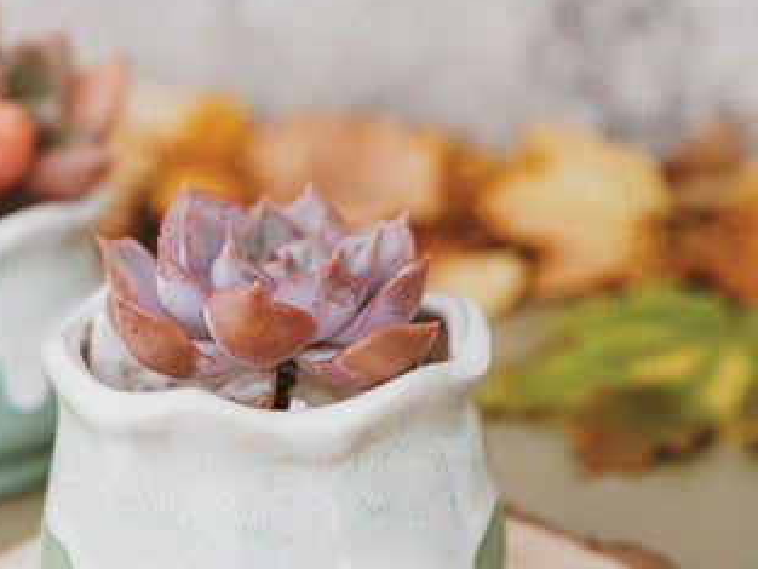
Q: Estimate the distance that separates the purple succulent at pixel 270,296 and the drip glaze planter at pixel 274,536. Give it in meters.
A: roughly 0.042 meters
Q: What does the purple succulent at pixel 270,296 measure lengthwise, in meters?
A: roughly 0.058 meters
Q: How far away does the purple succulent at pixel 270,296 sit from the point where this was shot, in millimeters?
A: roughly 443 millimeters
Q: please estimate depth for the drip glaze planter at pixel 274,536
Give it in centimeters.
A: roughly 43.8 centimeters
